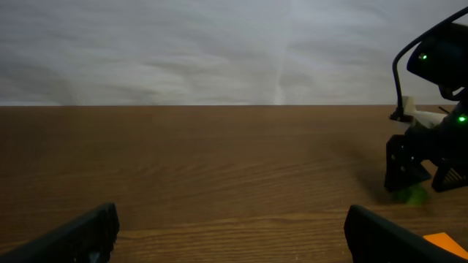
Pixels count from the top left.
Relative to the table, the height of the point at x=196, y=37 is 17.4 centimetres.
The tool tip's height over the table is 17.6 centimetres.
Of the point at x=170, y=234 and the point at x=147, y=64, the point at x=147, y=64 is higher.
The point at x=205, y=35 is 17.9 centimetres above the table.
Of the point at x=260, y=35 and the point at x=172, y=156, the point at x=172, y=156 is lower.
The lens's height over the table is 25.4 centimetres.
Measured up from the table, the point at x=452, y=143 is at 12.4 centimetres.
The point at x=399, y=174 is 5.1 centimetres above the table.
